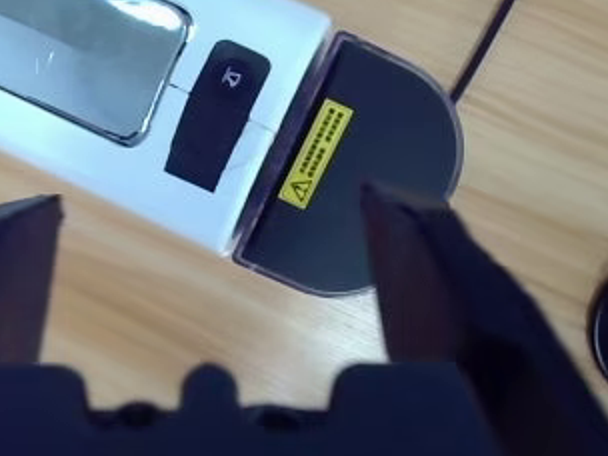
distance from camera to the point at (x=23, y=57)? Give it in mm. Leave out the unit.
191
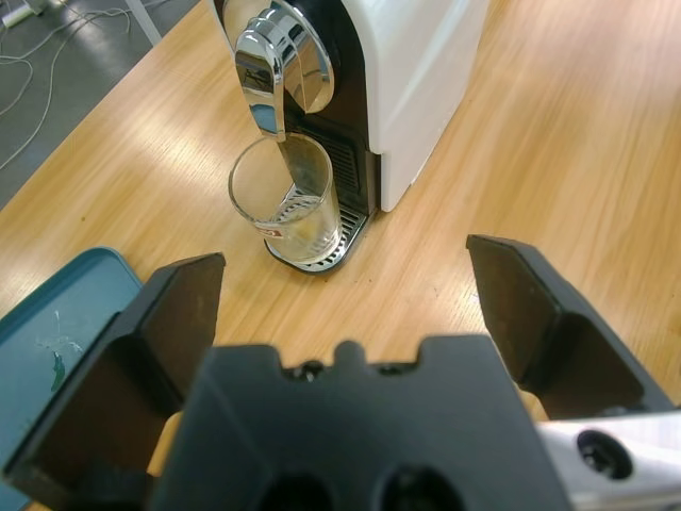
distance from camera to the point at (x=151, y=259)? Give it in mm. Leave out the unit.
327
